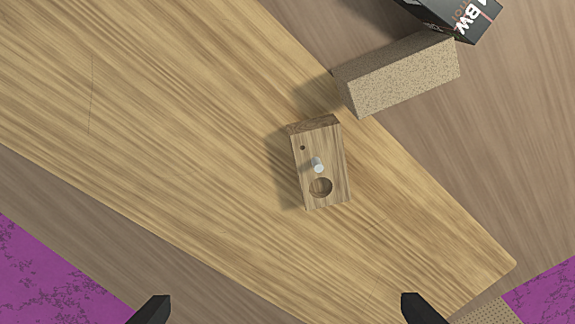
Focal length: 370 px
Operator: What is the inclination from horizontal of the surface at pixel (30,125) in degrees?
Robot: 0°
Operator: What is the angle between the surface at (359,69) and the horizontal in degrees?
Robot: 90°
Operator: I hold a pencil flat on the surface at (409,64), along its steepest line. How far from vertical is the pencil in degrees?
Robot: 90°
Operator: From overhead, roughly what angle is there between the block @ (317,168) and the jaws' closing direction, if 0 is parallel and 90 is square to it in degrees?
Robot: 78°
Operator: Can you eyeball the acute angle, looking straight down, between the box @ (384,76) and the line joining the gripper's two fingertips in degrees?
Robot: 22°
